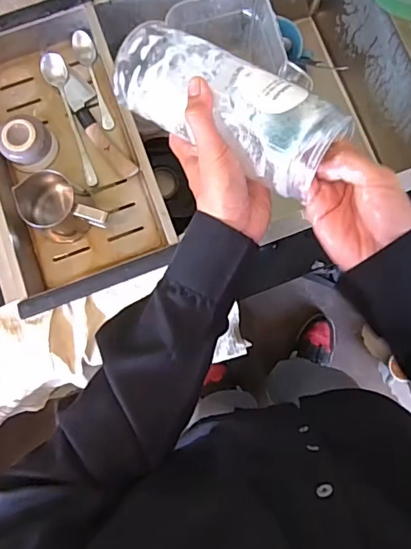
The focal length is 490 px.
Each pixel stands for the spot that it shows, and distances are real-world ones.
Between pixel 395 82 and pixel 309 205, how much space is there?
383mm

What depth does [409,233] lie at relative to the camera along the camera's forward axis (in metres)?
0.370

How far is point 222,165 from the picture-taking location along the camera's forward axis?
1.288 feet

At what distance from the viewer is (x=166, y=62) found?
41.3 centimetres

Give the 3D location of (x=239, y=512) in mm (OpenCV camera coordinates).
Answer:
(23, 154, 345)

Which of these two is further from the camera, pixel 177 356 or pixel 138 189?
pixel 138 189

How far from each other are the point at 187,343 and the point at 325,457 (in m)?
0.169

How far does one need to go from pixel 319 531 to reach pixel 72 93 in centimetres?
58.0

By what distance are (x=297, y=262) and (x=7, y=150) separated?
0.388 meters

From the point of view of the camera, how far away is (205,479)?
38.8 centimetres

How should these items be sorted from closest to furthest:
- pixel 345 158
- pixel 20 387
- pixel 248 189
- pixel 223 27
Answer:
pixel 345 158
pixel 248 189
pixel 20 387
pixel 223 27

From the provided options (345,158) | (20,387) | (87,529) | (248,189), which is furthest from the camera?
(20,387)

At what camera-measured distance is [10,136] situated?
59.4cm

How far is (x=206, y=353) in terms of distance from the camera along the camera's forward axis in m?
0.411

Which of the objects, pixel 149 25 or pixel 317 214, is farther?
pixel 149 25

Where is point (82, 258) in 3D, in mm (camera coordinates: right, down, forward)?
(-158, -23, 637)

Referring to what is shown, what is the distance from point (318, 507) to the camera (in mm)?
356

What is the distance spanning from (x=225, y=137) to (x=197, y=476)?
0.875 feet

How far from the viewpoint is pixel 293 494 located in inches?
14.77

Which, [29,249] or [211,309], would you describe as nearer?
[211,309]

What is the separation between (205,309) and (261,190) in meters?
0.119

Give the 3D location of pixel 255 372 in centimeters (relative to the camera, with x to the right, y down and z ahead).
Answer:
(14.6, 27.9, 147.6)

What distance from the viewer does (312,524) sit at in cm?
33.5
